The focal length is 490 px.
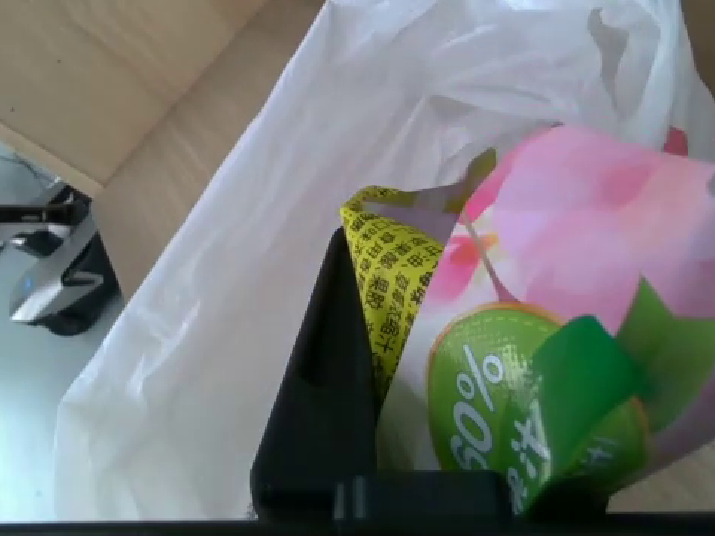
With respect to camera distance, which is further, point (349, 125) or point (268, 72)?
point (268, 72)

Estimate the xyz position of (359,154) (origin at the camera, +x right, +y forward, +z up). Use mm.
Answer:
(1, 253, 59)

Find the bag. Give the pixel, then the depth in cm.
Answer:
(250, 298), 24.8 cm

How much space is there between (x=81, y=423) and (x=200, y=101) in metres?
0.386

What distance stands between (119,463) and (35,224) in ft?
5.362

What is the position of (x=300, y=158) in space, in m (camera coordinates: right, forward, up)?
(-0.028, 0.238, 0.054)

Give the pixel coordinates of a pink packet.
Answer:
(593, 209)

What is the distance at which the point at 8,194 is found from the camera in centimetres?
182.5

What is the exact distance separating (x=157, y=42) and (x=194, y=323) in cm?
37.7

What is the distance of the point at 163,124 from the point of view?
531 mm

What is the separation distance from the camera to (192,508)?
24.3 centimetres

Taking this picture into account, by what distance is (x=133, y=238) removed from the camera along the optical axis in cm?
46.0

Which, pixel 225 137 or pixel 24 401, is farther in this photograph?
pixel 24 401

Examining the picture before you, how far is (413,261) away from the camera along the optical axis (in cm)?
8.8

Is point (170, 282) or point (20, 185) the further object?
point (20, 185)

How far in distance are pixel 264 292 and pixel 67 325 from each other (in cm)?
164.2

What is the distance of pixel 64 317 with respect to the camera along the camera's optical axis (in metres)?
1.582

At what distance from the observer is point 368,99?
0.787 feet

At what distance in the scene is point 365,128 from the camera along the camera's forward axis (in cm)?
24.8
